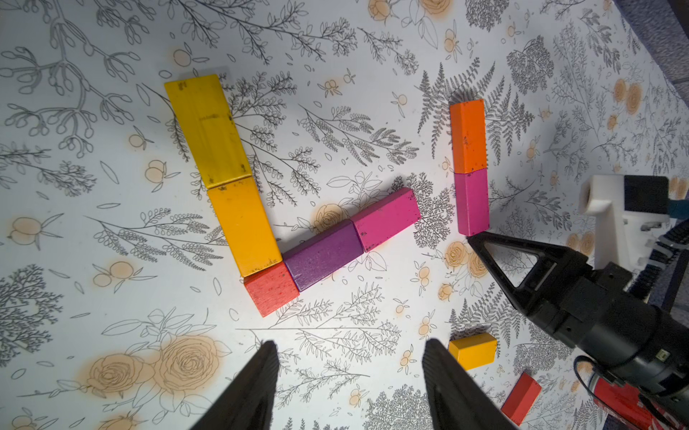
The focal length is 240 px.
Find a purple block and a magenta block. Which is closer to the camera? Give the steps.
Purple block: at (317, 257), depth ≈ 18.7 cm
Magenta block: at (470, 182), depth ≈ 23.3 cm
Compare the depths: 18.7 < 23.3
Answer: purple block
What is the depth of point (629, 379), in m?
0.173
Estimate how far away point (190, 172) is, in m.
0.159
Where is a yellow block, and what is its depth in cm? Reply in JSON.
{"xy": [197, 96], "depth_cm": 14.3}
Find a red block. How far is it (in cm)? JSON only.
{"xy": [525, 393], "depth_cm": 33.4}
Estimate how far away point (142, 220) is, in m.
0.153
